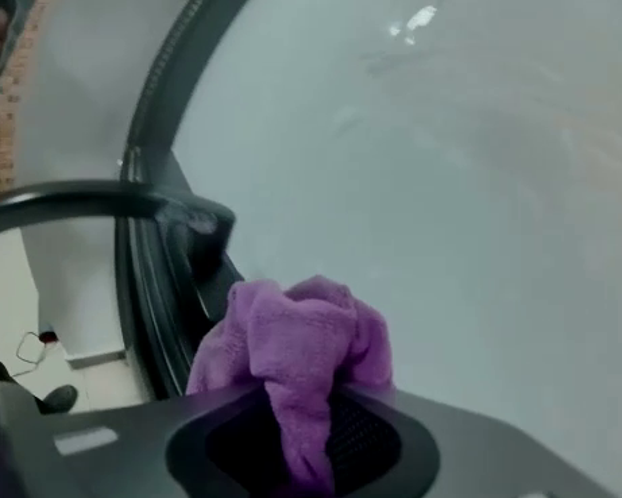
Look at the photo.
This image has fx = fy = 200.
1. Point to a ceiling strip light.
This photo doesn't show any ceiling strip light.
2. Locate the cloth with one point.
(297, 331)
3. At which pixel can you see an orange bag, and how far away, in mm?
I can't see the orange bag here.
